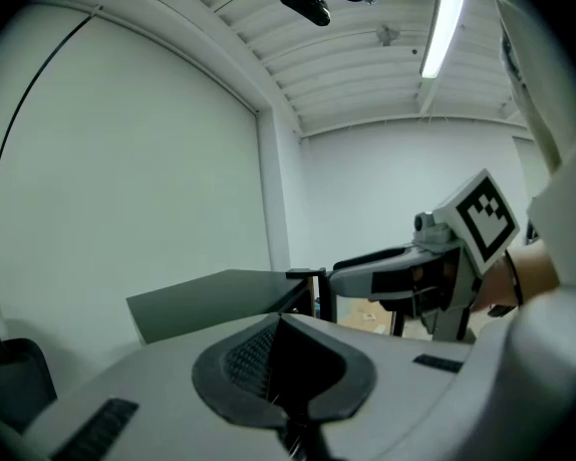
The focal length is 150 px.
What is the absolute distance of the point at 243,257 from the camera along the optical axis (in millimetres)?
1153

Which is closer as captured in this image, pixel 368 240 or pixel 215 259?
pixel 215 259

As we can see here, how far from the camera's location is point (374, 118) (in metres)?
1.872

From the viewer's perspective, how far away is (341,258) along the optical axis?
2274 mm

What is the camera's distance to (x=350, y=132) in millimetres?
2155

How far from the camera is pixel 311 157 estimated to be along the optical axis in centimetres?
239.2

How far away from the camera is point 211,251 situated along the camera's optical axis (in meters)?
0.876

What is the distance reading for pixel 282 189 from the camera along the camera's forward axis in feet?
4.832

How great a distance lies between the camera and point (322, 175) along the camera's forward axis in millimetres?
2346

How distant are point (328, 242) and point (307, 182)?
40.70 inches

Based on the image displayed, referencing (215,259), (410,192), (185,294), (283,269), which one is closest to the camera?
(185,294)

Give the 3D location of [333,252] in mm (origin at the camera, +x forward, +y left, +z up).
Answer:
(2314, -718, -343)

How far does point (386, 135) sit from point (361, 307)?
2.493 m

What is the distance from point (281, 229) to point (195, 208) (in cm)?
85.0

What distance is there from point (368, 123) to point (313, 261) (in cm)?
243.5

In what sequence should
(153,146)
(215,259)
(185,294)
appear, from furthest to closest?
(215,259) → (153,146) → (185,294)

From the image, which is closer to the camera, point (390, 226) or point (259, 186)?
point (259, 186)

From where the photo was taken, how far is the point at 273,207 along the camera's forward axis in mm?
1506

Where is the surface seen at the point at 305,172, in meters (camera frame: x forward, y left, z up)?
(2.438, -0.296, 0.969)

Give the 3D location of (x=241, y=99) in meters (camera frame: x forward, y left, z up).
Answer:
(1.272, 0.465, 1.377)

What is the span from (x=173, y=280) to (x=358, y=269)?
83.3cm

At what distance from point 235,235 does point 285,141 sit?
1.363 meters

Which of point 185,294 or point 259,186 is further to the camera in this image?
point 259,186
